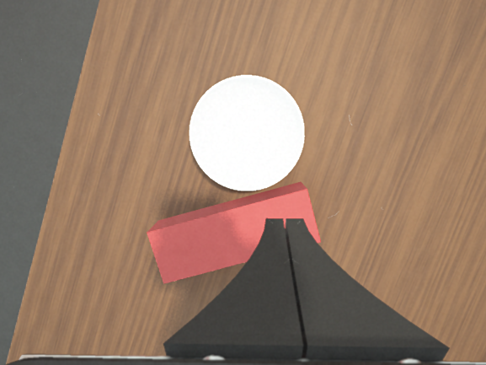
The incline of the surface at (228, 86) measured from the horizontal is 69 deg.
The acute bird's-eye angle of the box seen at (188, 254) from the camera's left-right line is 16 deg.
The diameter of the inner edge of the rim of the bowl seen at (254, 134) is 4.1 inches.
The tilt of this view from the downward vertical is 11 deg.
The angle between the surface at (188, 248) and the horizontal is 0 deg.
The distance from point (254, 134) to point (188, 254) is 5.5 inches.
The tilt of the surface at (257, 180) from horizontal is 67 deg.
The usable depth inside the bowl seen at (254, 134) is 1.4 inches.
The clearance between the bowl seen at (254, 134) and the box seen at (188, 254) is 0.5 inches.
